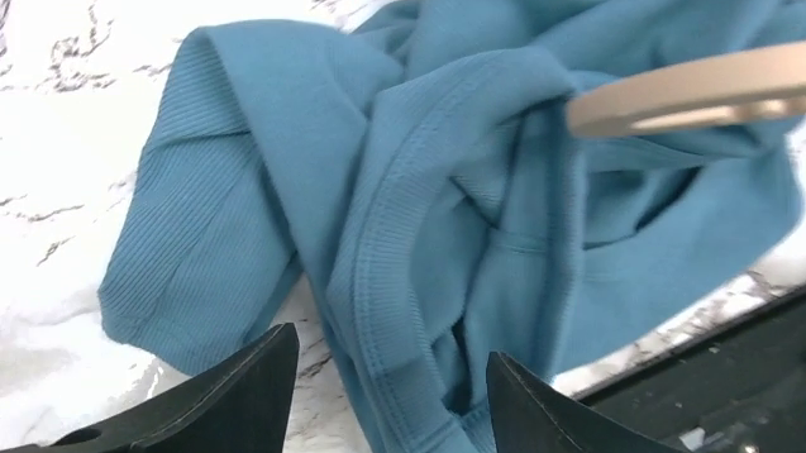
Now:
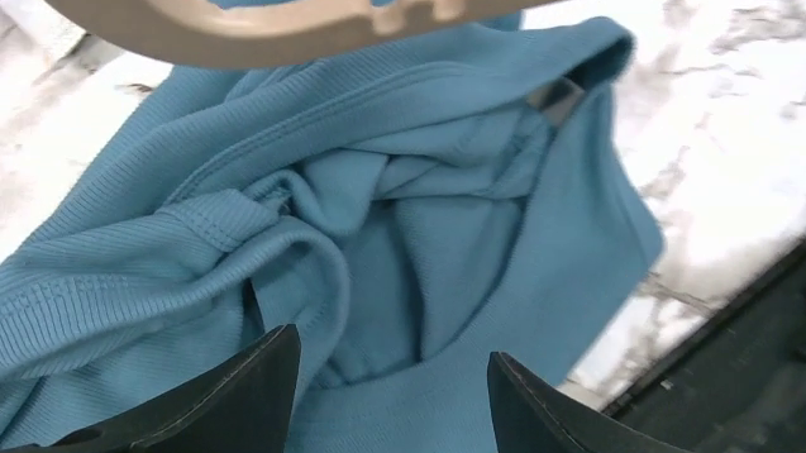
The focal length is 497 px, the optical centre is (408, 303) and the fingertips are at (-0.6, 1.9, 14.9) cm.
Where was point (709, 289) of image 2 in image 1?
[778, 277]
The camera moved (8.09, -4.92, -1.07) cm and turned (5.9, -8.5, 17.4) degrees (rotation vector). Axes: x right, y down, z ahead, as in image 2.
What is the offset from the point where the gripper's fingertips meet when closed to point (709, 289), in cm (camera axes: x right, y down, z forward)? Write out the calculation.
Same point in image 1: (778, 277)
Lens distortion: small
Without the rotation = (778, 277) rotated by (-5.9, 8.5, -17.4) degrees = (880, 193)
Disparity in x = 880 − 709 = 171 px
Pixels from centre = 880 − 408 = 472 px
Depth = (focal length × move right − pixels from centre × move ahead) / disparity = (497 × 8.09 − 472 × (-1.07)) / 171 = (4020.73 − (-505.04)) / 171 = 4525.77 / 171 = 26.5 cm
Right of the camera ≈ 16.3 cm
Down from the camera ≈ -0.8 cm
Offset = (right, down, depth) − fingertips = (16.3, -0.8, 26.5) − (-0.6, 1.9, 14.9) = (16.9, -2.7, 11.6) cm
Between the fingers? no
